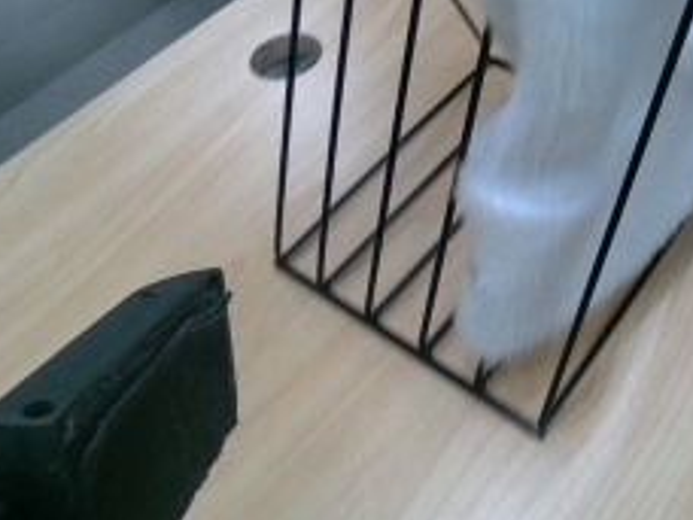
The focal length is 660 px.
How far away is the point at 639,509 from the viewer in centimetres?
23.6

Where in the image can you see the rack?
(414, 141)

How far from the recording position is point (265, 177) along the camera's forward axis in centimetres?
38.6

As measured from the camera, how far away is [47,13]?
173.4 centimetres

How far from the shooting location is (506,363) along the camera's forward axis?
28.4 centimetres

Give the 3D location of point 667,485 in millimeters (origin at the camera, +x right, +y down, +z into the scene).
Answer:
(123, 87, 238)

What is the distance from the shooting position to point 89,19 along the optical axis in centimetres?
168.5

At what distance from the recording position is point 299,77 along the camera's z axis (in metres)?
0.434

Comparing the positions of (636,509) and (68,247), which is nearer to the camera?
(636,509)

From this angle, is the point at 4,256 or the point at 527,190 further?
the point at 4,256

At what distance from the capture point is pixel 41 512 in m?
0.063

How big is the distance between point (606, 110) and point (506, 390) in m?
0.128

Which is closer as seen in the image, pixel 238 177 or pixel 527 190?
pixel 527 190

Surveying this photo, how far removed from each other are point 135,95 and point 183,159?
79 mm

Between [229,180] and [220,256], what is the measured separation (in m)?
0.054

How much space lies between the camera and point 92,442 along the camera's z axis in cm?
6.5

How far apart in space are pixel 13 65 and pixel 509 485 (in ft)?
5.528

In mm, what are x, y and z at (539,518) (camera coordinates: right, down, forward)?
(74, 99, 243)
